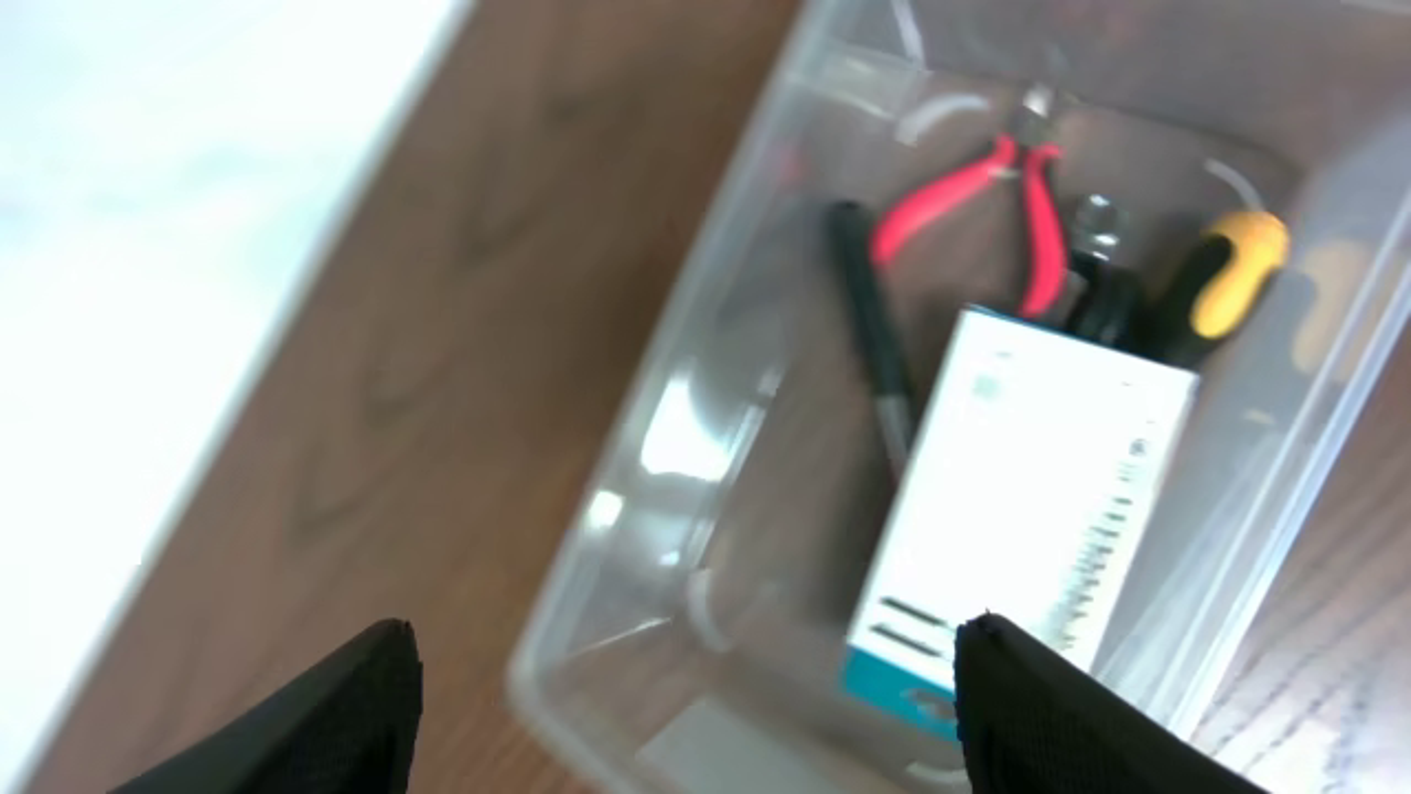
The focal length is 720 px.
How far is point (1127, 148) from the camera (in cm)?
30.0
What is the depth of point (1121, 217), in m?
0.297
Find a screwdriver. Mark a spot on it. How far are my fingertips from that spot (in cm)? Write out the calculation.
Where the fingertips would meet: at (704, 651), depth ~ 9.5 cm
Screwdriver: at (1202, 307), depth ~ 25.4 cm
Ahead = object depth - fingertip depth = 25.4 - 9.5 = 15.9 cm
Right of the fingertips ~ 17.7 cm
Down from the fingertips ~ -6.6 cm
Straight-line distance = sqrt(ahead**2 + right**2 + down**2) = sqrt(15.9**2 + 17.7**2 + (-6.6)**2) = 24.7 cm
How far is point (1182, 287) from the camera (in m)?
0.260
